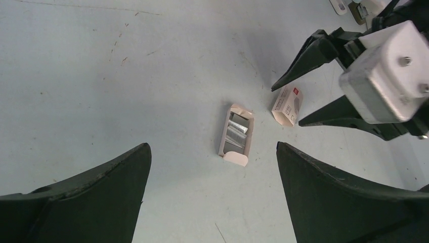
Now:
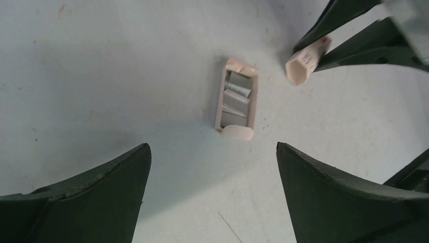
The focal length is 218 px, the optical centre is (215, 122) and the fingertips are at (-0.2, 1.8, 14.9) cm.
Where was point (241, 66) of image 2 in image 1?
[242, 110]
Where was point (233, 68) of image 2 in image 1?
[235, 111]
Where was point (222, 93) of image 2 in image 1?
[226, 128]
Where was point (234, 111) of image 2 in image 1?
[234, 143]
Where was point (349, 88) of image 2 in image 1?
[327, 138]
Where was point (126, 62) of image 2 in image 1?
[160, 98]
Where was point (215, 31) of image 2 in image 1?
[224, 83]
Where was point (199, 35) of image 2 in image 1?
[212, 85]
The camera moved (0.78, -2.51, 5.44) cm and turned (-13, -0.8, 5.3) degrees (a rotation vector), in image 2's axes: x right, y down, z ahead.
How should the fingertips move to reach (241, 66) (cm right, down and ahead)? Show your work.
Match in image 1: (242, 110)
Lens distortion: small
Without the rotation = (242, 110) rotated by (13, 0.8, -5.3) degrees = (243, 56)
Shift in y = 56 - 66 = -10 px
Pixels from centre = 56 - 122 = -66 px
Depth = (focal length · move down - pixels from centre · move ahead) / shift = (218 · (-2.51) - (-66) · 5.44) / (-10) = (-547.18 - (-359.04)) / (-10) = -188.14 / (-10) = 18.8 cm
Right of the camera = (x - centre x) · depth / focal length = (241 - 215) · 18.8 / 218 = 2.2 cm
Down from the camera = (y - centre y) · depth / focal length = (66 - 122) · 18.8 / 218 = -4.8 cm
From the fingertips = (right, down, depth) - fingertips = (2.2, -4.8, 18.8) - (-0.2, 1.8, 14.9) = (2.4, -6.6, 3.9) cm
Would the fingertips close on that exact spot? no
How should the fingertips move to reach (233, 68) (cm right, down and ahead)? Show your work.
Match in image 1: (235, 111)
Lens distortion: small
Without the rotation = (235, 111) rotated by (13, 0.8, -5.3) degrees = (235, 58)
Shift in y = 58 - 68 = -10 px
Pixels from centre = 58 - 122 = -64 px
Depth = (focal length · move down - pixels from centre · move ahead) / shift = (218 · (-2.51) - (-64) · 5.44) / (-10) = (-547.18 - (-348.16)) / (-10) = -199.02 / (-10) = 19.9 cm
Right of the camera = (x - centre x) · depth / focal length = (233 - 215) · 19.9 / 218 = 1.6 cm
Down from the camera = (y - centre y) · depth / focal length = (68 - 122) · 19.9 / 218 = -4.9 cm
From the fingertips = (right, down, depth) - fingertips = (1.6, -4.9, 19.9) - (-0.2, 1.8, 14.9) = (1.8, -6.7, 5.0) cm
Would the fingertips close on that exact spot? no
